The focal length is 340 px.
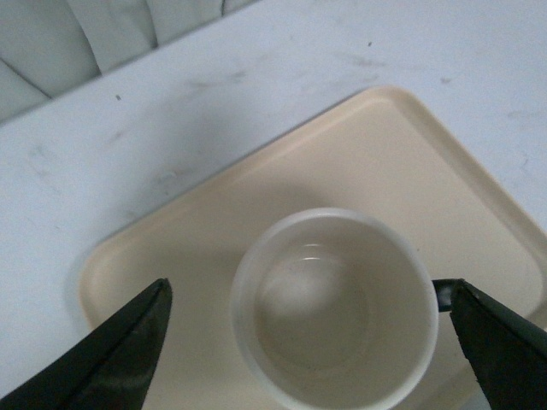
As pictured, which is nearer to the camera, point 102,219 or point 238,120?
point 102,219

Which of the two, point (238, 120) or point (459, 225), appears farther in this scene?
point (238, 120)

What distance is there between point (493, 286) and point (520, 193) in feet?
0.267

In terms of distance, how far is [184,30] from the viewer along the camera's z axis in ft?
1.038

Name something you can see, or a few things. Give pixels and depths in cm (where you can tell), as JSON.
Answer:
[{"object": "handle", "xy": [440, 295]}, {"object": "plate", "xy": [376, 162], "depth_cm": 27.6}, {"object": "mug", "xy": [333, 307], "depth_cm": 23.6}]

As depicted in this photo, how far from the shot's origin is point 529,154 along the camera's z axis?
280 mm

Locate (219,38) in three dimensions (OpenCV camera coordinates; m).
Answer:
(-0.052, -0.165, 0.325)

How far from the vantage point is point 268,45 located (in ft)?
1.057

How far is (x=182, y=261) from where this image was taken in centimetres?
24.9

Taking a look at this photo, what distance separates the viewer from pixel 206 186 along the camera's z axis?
0.861 feet

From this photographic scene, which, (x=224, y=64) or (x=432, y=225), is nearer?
(x=432, y=225)

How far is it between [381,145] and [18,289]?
0.976 feet

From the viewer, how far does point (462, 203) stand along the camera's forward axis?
26.2 cm

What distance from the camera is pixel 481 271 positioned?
0.246 metres

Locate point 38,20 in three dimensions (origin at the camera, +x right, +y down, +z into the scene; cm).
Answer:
(-16.1, -13.1, 23.3)

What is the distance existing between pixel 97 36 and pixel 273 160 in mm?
168

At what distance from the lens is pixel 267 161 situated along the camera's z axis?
27.5 centimetres

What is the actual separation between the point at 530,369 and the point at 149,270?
0.227 m
